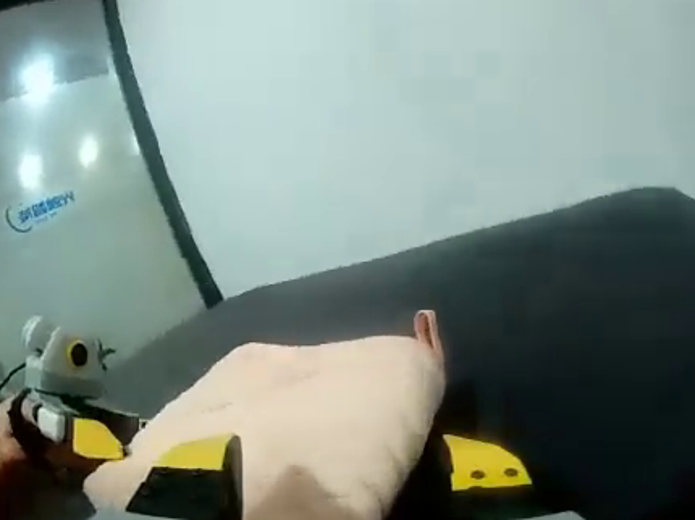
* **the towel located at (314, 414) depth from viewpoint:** 12.9 cm
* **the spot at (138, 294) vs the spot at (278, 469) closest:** The spot at (278, 469)
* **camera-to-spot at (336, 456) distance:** 10.5 cm
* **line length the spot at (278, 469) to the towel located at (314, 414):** 3.0 cm
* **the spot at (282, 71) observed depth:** 66.2 cm
